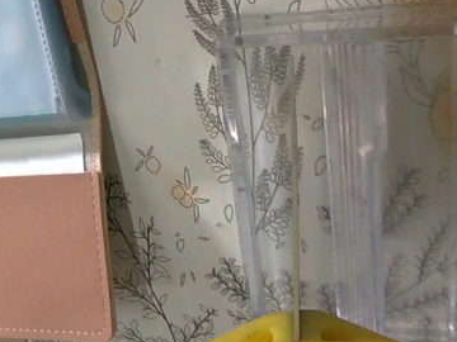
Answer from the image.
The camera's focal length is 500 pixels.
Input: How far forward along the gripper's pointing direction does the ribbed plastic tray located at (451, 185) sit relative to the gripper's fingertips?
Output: 0.060 m.
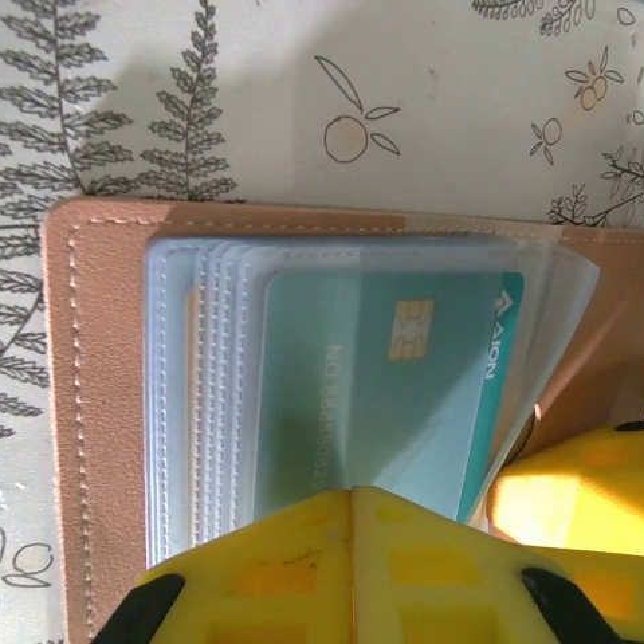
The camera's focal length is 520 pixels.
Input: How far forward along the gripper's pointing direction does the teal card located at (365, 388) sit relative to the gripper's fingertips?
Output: 0.010 m.
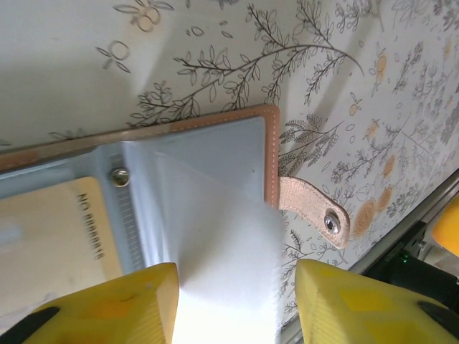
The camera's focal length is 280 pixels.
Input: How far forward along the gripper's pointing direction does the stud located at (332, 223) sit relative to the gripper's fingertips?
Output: 0.038 m.
